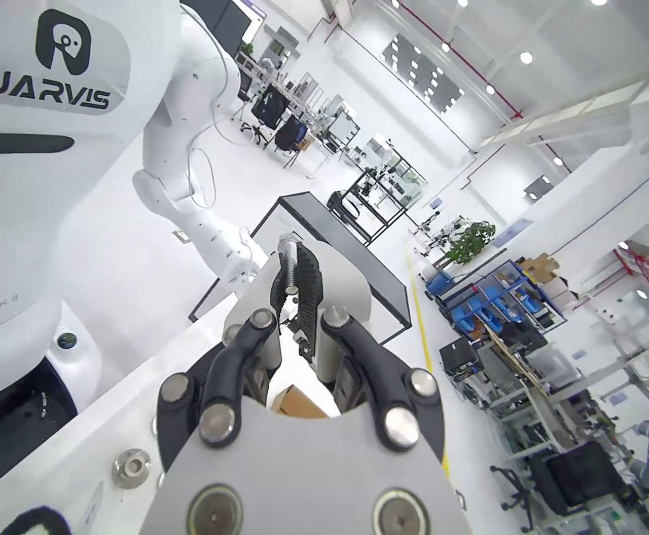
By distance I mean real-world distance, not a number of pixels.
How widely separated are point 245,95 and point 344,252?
434.4cm

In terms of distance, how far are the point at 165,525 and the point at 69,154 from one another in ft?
0.816

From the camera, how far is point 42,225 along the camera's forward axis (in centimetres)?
23.3

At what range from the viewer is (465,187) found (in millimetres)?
5835

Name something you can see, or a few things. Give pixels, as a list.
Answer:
- silver threaded bolt [288, 253]

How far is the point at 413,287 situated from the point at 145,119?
198.04 inches

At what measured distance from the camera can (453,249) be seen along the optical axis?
5.189m

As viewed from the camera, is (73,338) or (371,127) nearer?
(73,338)

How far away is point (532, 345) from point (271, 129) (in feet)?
17.845

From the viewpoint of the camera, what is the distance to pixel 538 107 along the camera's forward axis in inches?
176.04

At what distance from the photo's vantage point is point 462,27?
4.092 metres

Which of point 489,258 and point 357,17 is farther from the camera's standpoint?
point 357,17

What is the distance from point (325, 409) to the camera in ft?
2.314

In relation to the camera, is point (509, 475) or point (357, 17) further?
point (357, 17)

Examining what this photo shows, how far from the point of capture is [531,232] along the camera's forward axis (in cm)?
398.8

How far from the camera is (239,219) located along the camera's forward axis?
234.8 centimetres

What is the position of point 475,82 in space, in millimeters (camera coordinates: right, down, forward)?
(3740, -3979, 5036)

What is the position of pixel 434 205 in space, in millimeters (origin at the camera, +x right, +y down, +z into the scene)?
(3170, -1402, 6058)
